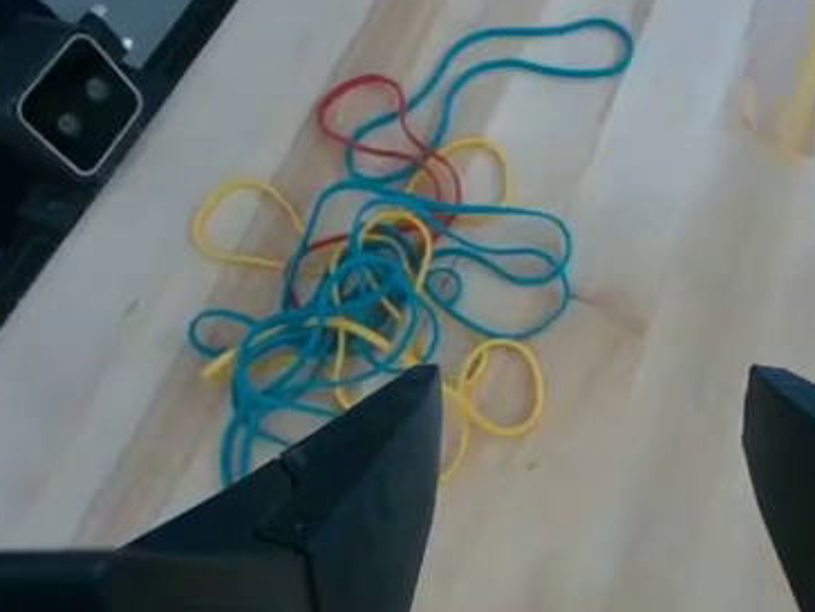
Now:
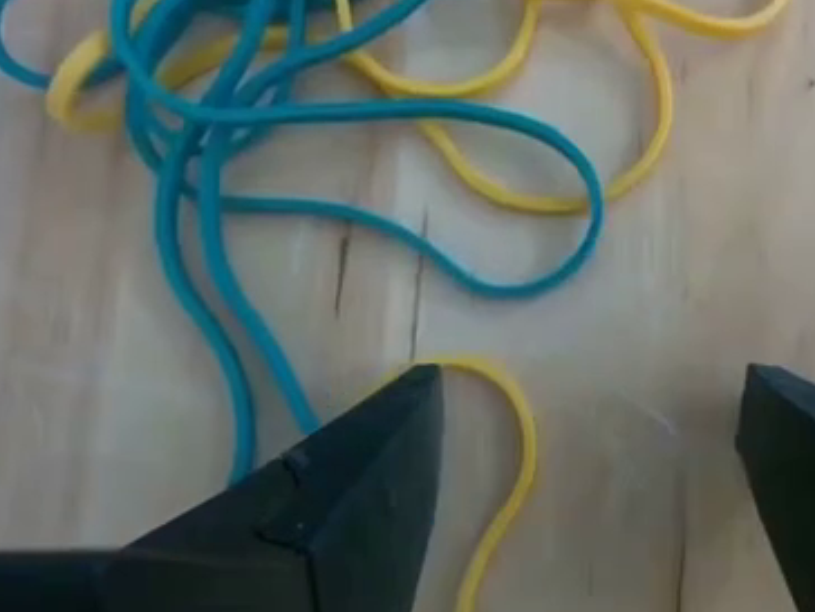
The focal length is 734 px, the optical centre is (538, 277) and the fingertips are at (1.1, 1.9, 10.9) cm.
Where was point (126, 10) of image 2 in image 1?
[250, 338]
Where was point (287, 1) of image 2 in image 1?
[319, 351]
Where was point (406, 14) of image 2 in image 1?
[361, 382]
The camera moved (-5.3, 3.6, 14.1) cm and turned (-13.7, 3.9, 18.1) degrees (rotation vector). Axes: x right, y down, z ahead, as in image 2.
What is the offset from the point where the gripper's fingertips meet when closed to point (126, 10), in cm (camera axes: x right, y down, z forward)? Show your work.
Match in image 1: (250, 338)
Lens distortion: small
Corrected for the turn = (250, 338) rotated by (13.7, -3.9, -18.1) degrees = (200, 261)
Shift in y = 261 - 10 = 251 px
Pixels from centre = 261 - 277 = -16 px
Depth = (focal length * move down - pixels from centre * move ahead) / shift = (734 * 3.6 - (-16) * 14.1) / 251 = (2642.4 - (-225.6)) / 251 = 2868 / 251 = 11.4 cm
Right of the camera = (x - centre x) * depth / focal length = (126 - 538) * 11.4 / 734 = -6.4 cm
Down from the camera = (y - centre y) * depth / focal length = (10 - 277) * 11.4 / 734 = -4.1 cm
From the fingertips = (right, down, depth) - fingertips = (-6.4, -4.1, 11.4) - (1.1, 1.9, 10.9) = (-7.5, -6.0, 0.5) cm
Would closing now pinch that exact spot? no
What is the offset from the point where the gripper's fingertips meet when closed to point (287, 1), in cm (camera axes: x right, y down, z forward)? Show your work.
Match in image 1: (319, 351)
Lens distortion: small
Corrected for the turn = (319, 351) rotated by (13.7, -3.9, -18.1) degrees = (273, 251)
Shift in y = 251 - 1 = 250 px
Pixels from centre = 251 - 277 = -26 px
Depth = (focal length * move down - pixels from centre * move ahead) / shift = (734 * 3.6 - (-26) * 14.1) / 250 = (2642.4 - (-366.6)) / 250 = 3009 / 250 = 12.0 cm
Right of the camera = (x - centre x) * depth / focal length = (287 - 538) * 12.0 / 734 = -4.1 cm
Down from the camera = (y - centre y) * depth / focal length = (1 - 277) * 12.0 / 734 = -4.5 cm
From the fingertips = (right, down, depth) - fingertips = (-4.1, -4.5, 12.0) - (1.1, 1.9, 10.9) = (-5.2, -6.4, 1.1) cm
Would closing now pinch that exact spot? no
